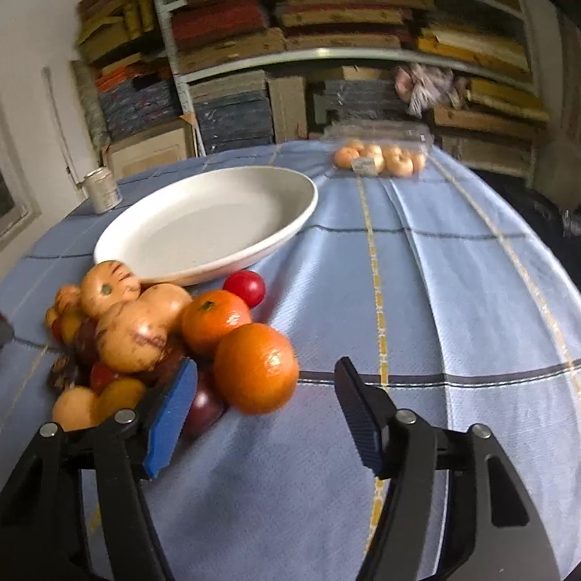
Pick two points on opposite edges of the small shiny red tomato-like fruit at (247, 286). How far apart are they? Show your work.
Physical size ≈ 3.0 cm
Opposite edges: (231, 275), (264, 298)
Size in the image = sqrt((264 - 231)^2 + (298 - 275)^2) = 40 px
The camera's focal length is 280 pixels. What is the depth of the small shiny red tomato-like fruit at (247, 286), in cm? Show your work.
Distance from the camera = focal length * physical size / size in the image = 280 * 3.0 / 40 = 21.0 cm
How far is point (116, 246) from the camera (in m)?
0.290
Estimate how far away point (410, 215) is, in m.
0.271
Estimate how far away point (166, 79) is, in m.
1.100
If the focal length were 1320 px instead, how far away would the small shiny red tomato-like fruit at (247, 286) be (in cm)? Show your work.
Distance from the camera = focal length * physical size / size in the image = 1320 * 3.0 / 40 = 99.0 cm
